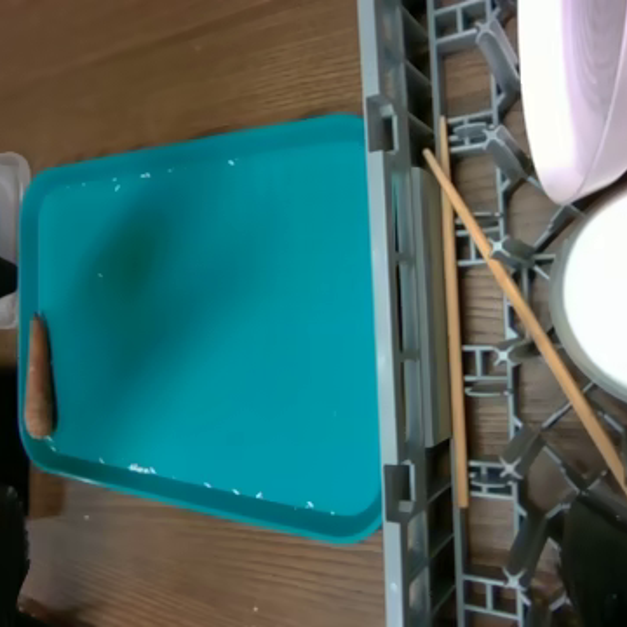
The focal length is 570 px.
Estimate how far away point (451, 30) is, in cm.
35.8
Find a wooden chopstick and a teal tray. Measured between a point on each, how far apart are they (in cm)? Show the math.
Wooden chopstick: pixel (570, 389), depth ~ 29.5 cm
Teal tray: pixel (195, 242), depth ~ 47.9 cm
Offset across the image ~ 24.8 cm
Depth offset = 47.9 - 29.5 = 18.4 cm
Distance = sqrt(offset across the image**2 + depth offset**2) = sqrt(24.8**2 + 18.4**2) = 30.9 cm
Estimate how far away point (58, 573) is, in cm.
57.8
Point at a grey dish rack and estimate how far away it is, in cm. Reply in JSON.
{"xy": [450, 589], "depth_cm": 34.0}
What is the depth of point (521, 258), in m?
0.32
